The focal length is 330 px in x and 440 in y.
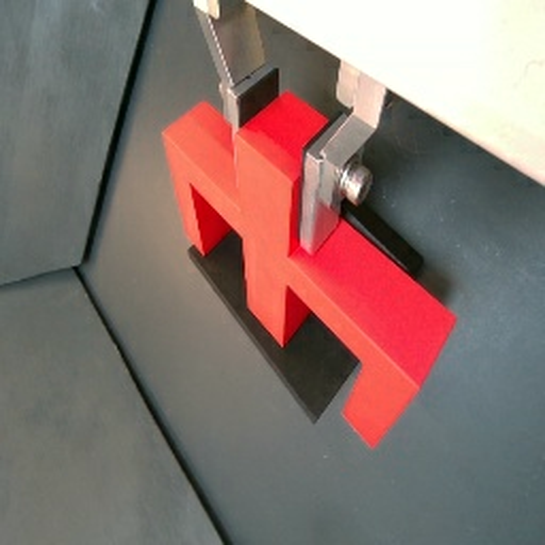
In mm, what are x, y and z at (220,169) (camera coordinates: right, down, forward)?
(-23, -39, 168)

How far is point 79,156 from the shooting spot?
0.318 metres

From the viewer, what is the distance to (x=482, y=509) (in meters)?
0.179

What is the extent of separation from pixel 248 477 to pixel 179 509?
0.070 meters

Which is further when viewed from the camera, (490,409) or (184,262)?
(184,262)

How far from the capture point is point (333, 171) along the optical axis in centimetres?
11.0

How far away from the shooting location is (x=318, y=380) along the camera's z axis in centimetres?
19.6

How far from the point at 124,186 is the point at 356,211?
0.783 feet

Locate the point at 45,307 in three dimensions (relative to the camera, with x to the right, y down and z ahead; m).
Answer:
(-0.241, 0.029, 0.359)

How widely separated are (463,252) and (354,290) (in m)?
0.079

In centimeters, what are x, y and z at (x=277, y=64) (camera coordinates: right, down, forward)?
(0.8, -10.6, 22.6)

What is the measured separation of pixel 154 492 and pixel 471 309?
0.273 m

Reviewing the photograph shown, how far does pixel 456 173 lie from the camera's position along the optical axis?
0.174m

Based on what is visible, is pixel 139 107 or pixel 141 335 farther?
pixel 141 335

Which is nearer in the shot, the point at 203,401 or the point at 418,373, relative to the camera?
the point at 418,373

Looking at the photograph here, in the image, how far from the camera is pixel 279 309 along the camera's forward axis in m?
0.175

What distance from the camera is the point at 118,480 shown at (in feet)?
0.968

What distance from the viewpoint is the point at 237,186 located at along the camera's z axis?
16.2 cm

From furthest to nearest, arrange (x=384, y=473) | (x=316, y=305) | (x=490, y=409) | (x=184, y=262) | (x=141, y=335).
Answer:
(x=141, y=335), (x=184, y=262), (x=384, y=473), (x=490, y=409), (x=316, y=305)

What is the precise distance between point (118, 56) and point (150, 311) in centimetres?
17.4

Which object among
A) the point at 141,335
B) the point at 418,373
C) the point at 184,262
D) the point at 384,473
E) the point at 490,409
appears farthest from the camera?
the point at 141,335

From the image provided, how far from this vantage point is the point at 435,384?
18.7cm

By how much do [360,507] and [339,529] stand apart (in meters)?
0.022
